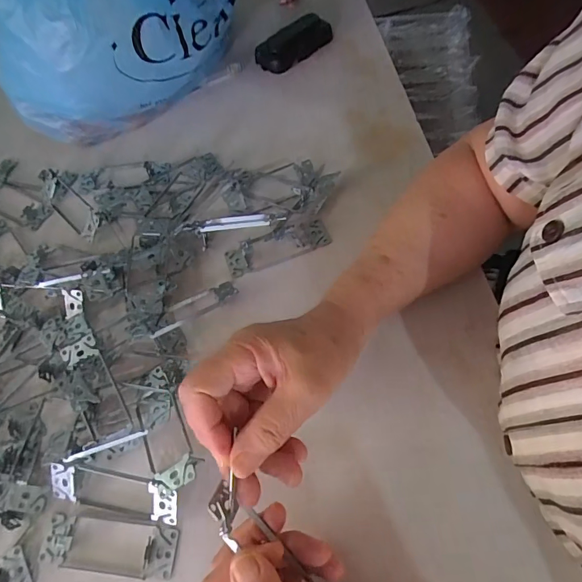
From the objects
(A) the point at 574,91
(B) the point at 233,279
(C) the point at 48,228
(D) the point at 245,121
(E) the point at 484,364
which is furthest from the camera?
(D) the point at 245,121

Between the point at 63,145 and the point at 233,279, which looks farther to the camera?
the point at 63,145

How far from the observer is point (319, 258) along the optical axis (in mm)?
424

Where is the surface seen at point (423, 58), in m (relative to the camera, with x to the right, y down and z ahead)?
(0.306, -0.536, 0.959)

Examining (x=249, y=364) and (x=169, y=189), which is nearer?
(x=249, y=364)

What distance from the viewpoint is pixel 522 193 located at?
33.1cm

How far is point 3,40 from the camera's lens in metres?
0.435

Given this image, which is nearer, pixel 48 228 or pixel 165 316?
pixel 165 316

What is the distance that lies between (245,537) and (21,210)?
43.1cm

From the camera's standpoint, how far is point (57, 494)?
33.5 centimetres

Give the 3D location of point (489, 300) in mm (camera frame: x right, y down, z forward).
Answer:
(184, 9, 384)

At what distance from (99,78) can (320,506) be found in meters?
0.479

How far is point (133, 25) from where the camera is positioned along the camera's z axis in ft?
1.393

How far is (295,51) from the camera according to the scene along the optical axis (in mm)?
587

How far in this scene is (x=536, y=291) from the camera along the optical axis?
0.809 ft

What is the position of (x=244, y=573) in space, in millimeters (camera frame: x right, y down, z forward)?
(-26, 157, 230)

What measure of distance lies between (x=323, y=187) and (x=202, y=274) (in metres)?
0.161

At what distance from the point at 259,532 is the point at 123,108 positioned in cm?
47.7

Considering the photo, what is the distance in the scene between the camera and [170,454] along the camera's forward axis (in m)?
0.352

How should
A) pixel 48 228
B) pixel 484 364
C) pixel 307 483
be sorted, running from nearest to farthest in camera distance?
pixel 307 483 < pixel 484 364 < pixel 48 228

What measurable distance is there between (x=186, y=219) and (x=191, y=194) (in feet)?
0.124

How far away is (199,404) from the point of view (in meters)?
0.249

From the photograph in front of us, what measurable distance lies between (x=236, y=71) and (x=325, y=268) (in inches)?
13.67
